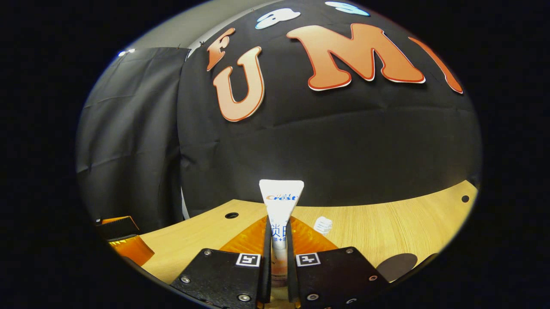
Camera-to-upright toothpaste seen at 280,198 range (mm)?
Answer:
154 mm
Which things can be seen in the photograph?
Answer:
The photograph shows a gripper holding a tube of toothpaste, a wooden table, dark fabric and large decorative letters.
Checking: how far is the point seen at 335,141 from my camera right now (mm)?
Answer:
344 mm
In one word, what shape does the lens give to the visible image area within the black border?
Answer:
Round
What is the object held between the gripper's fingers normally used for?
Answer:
It is normally used for cleaning teeth.
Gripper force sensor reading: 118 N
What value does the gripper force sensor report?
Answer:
118 N
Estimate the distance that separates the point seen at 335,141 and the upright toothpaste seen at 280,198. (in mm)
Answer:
267 mm
